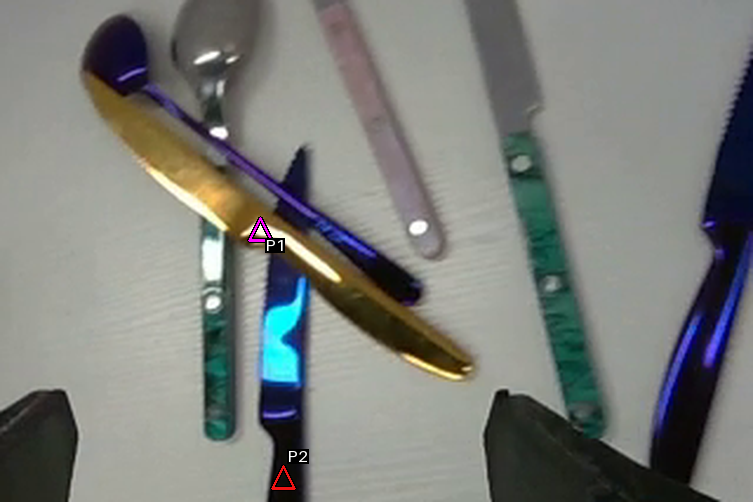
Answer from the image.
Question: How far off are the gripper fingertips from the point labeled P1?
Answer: roughly 23.5 centimeters

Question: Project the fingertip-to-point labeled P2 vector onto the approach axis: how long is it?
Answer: roughly 10.3 centimeters

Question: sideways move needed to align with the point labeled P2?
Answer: right by 0.3 centimeters

